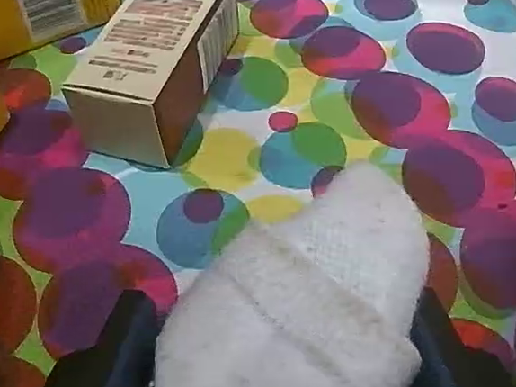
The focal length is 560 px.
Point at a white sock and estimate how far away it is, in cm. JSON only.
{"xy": [287, 361], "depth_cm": 8.6}
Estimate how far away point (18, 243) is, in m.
0.138
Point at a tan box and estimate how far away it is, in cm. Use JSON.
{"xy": [137, 89], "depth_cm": 13.4}
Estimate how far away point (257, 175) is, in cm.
15.0
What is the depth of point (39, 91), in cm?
17.4
